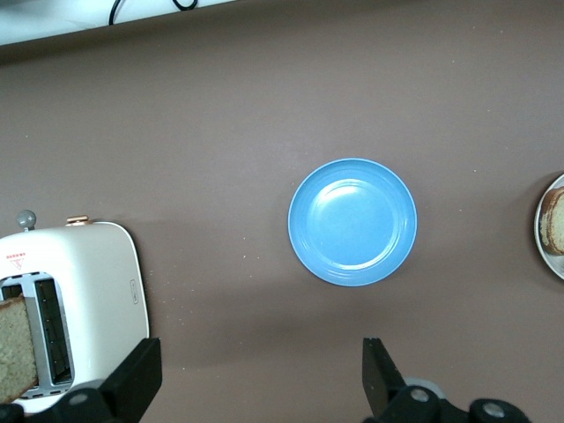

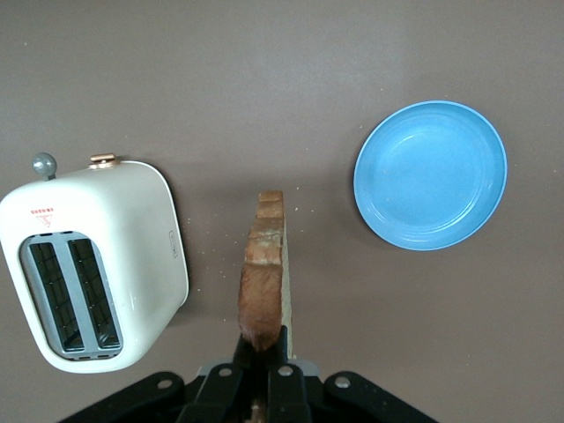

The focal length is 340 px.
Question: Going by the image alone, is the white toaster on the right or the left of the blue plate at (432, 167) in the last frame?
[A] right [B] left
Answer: [B]

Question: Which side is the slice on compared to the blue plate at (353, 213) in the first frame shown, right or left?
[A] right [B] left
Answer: [B]

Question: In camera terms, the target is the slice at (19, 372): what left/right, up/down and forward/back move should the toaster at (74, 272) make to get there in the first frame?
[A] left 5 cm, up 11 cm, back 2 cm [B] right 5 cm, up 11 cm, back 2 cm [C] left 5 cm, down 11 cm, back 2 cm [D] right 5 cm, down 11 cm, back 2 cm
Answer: [C]

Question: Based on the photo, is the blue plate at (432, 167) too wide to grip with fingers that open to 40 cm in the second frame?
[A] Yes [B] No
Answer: [B]

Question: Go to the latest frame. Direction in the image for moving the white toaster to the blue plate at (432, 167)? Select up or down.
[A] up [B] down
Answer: [A]

